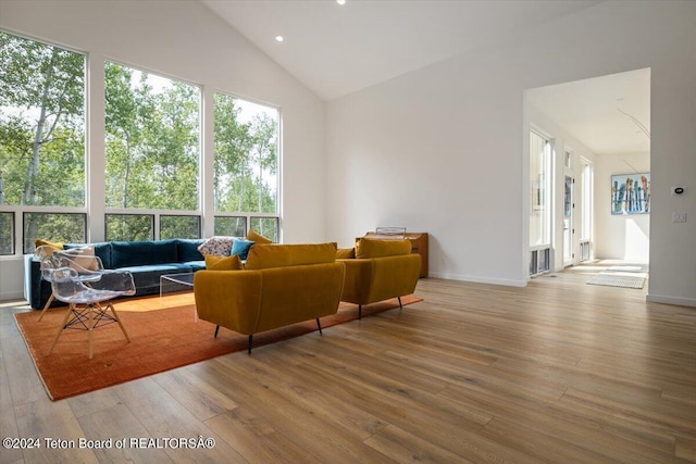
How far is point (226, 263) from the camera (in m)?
3.012
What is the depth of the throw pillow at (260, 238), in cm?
420.3
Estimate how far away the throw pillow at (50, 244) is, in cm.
464.5
